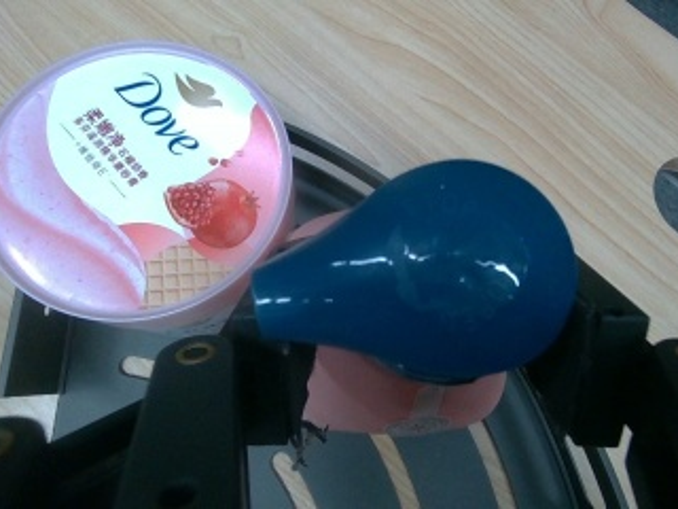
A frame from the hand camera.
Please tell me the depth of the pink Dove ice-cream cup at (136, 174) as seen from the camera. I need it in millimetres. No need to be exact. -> 147 mm
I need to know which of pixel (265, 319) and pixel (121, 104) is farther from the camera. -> Pixel (121, 104)
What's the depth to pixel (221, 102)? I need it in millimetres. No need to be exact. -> 155 mm
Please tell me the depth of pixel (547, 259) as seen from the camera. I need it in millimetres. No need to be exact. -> 72 mm
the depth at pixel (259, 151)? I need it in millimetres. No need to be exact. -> 152 mm
